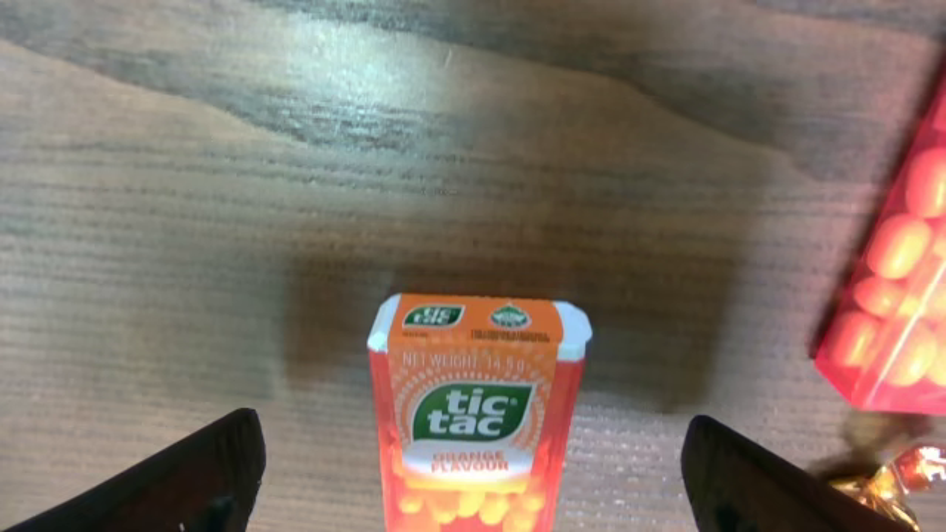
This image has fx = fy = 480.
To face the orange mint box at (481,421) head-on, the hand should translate 0.003 m right and 0.010 m up.
